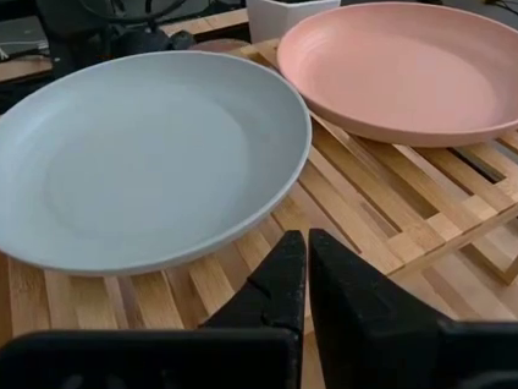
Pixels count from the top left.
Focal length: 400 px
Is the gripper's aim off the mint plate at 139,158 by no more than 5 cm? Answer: no
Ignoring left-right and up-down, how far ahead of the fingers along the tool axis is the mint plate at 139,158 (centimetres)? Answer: about 14 cm
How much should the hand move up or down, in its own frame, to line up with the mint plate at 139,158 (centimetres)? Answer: 2 cm down
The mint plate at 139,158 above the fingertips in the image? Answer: yes
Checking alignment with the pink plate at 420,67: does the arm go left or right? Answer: right
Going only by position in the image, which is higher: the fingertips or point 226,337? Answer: the fingertips
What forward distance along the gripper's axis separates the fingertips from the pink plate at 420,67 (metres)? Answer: about 0.23 m
